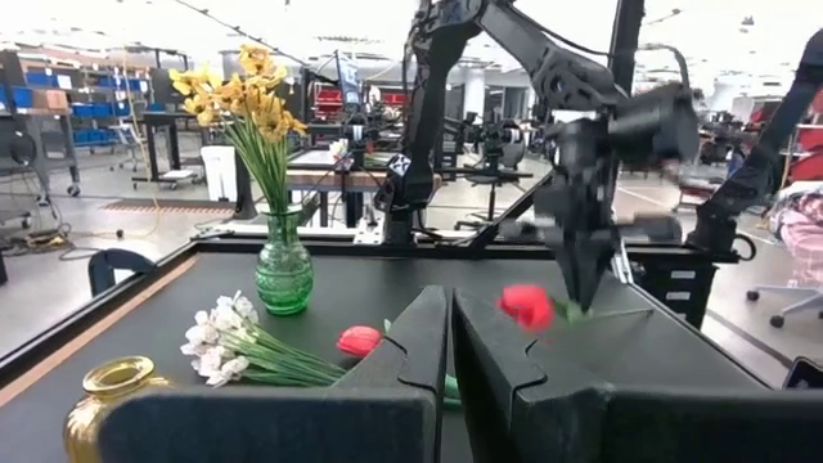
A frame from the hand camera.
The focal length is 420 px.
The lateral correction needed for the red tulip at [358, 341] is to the left.
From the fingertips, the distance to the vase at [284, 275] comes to 436 mm.
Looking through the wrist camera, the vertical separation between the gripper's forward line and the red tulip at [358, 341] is 188 mm down.
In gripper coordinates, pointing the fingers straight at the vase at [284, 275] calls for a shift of 170 mm left and 165 mm down.
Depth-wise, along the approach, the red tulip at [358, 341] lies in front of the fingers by 261 mm.
